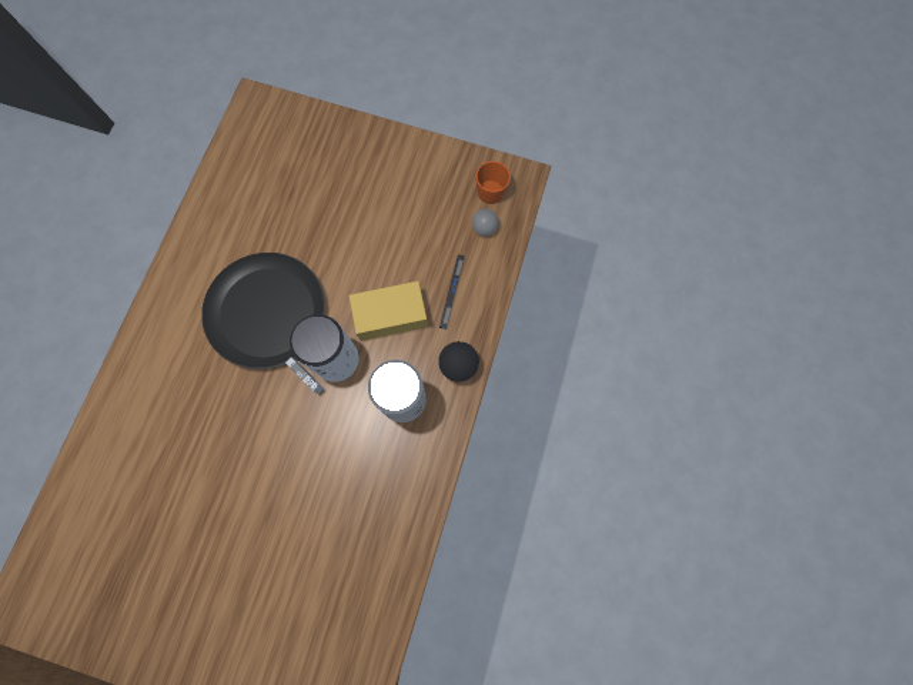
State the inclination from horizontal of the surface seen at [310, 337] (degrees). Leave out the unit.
0
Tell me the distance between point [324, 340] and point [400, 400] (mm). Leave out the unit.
119
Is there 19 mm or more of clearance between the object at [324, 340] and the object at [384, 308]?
no
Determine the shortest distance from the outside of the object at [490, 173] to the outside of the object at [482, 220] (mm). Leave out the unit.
20
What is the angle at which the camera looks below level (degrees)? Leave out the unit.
76
